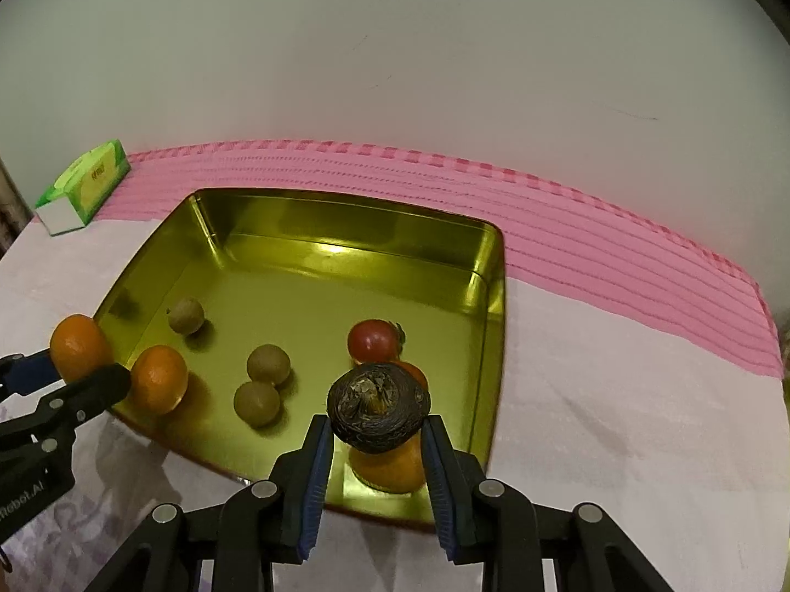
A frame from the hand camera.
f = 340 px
> To bring the orange fruit at (160, 376) horizontally closer to the dark brown wrinkled fruit at (376, 406), is moving it leftward in the image the wrong way?
a) yes b) no
a)
> When the orange fruit at (160, 376) is dragged toward the photo's centre, which side of it trails, left or right?
a) right b) left
b)
